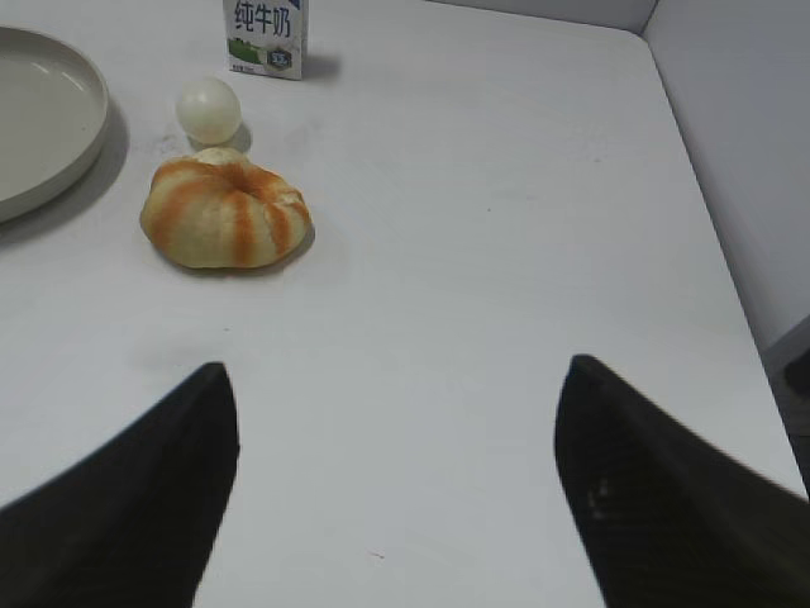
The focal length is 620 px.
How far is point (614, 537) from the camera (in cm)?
9.7
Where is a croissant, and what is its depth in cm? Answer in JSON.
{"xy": [218, 212], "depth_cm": 38.9}
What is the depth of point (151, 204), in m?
0.392
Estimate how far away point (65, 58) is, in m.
0.486
